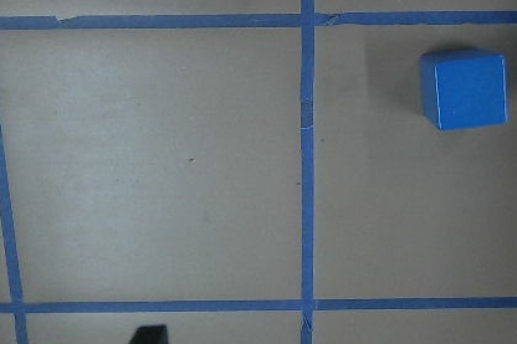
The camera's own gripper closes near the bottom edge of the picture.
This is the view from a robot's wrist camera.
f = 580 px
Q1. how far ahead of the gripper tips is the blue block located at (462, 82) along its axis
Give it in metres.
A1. Around 0.25 metres

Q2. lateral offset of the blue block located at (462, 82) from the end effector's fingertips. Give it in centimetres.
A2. Right 10 centimetres

